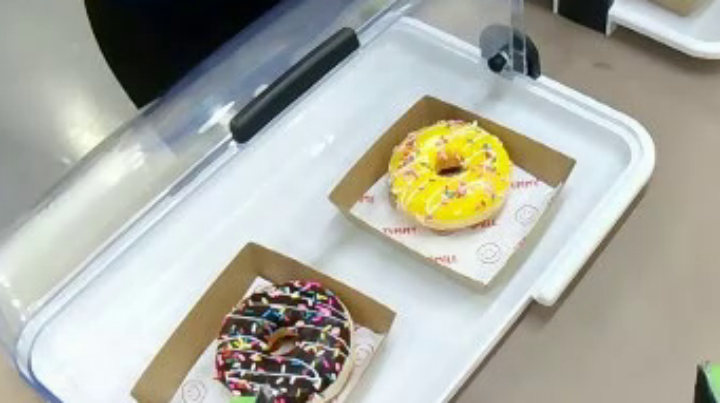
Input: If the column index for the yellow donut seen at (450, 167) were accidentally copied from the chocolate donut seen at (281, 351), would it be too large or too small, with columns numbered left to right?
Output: Too small
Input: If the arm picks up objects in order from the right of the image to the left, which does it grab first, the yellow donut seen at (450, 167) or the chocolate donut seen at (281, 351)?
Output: The yellow donut
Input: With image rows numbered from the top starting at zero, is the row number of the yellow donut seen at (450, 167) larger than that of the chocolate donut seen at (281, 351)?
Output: No
